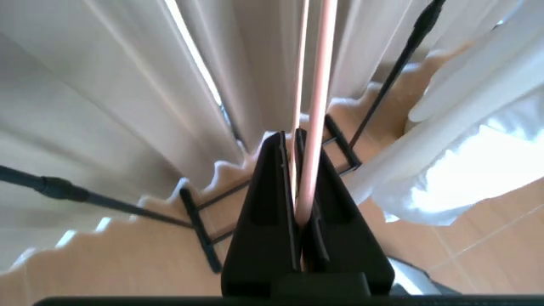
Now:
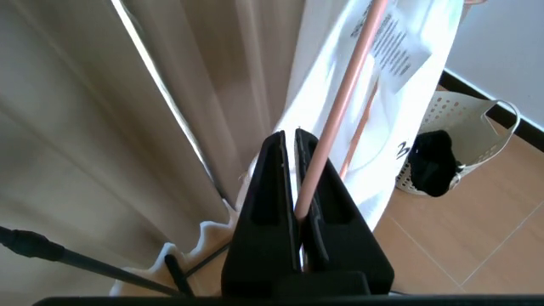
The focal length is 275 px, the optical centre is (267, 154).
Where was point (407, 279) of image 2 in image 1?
[404, 242]
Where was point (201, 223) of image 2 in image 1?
[216, 163]
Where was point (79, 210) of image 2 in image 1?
[101, 146]
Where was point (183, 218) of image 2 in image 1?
[198, 157]
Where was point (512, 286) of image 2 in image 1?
[505, 263]
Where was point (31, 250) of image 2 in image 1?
[59, 193]
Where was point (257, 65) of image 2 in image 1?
[290, 12]
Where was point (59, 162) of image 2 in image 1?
[79, 102]
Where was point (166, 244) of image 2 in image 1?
[182, 179]
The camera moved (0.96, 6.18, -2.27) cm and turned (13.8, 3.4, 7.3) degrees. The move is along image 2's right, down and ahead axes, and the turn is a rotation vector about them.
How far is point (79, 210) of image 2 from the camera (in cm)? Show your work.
Same point in image 1: (101, 146)
Lens distortion: small
Without the rotation = (101, 146) rotated by (-13.8, -3.4, -7.3) degrees = (77, 238)
Shift in y = 238 - 210 = 28 px
Pixels from centre = 238 - 154 = 84 px
Depth = (focal length × move down - pixels from centre × move ahead) / shift = (275 × 6.18 - 84 × (-2.27)) / 28 = (1699.5 - (-190.68)) / 28 = 1890.18 / 28 = 67.5 cm
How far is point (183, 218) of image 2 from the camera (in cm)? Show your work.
Same point in image 1: (198, 157)
Lens distortion: small
Without the rotation = (198, 157) rotated by (-13.8, -3.4, -7.3) degrees = (183, 236)
Shift in y = 236 - 218 = 18 px
Pixels from centre = 236 - 154 = 82 px
Depth = (focal length × move down - pixels from centre × move ahead) / shift = (275 × 6.18 - 82 × (-2.27)) / 18 = (1699.5 - (-186.14)) / 18 = 1885.64 / 18 = 104.8 cm
